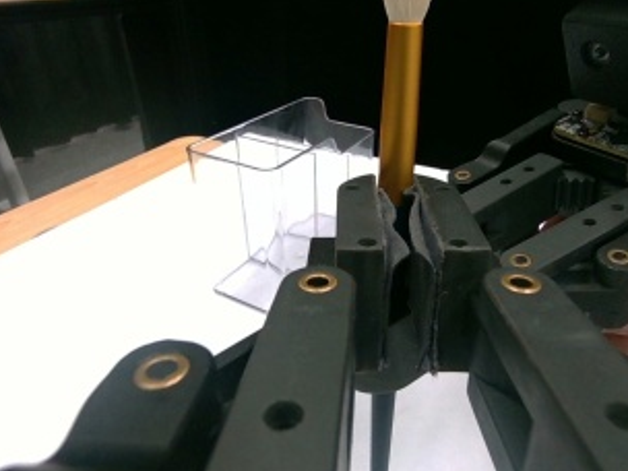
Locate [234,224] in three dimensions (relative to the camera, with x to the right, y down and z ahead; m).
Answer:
(-0.046, -0.007, 0.269)

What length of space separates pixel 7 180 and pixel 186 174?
1.472 metres

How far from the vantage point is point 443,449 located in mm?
208

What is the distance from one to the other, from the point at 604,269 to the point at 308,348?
3.02 inches

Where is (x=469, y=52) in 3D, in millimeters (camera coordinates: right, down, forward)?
(213, -250, 589)

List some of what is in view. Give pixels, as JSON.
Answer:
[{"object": "clear organiser", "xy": [281, 193]}]

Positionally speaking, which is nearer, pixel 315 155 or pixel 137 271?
pixel 315 155

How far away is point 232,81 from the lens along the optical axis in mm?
1167

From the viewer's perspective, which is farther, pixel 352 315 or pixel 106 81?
pixel 106 81

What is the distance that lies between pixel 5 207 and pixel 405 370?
80.41 inches

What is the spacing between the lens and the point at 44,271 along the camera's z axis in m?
0.337

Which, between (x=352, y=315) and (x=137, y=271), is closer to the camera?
(x=352, y=315)

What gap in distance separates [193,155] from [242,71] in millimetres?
940

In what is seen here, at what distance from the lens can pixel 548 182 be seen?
0.456 feet

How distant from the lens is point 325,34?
846mm

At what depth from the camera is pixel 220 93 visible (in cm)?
123.9

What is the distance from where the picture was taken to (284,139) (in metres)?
0.327

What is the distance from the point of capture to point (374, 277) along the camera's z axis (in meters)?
0.083
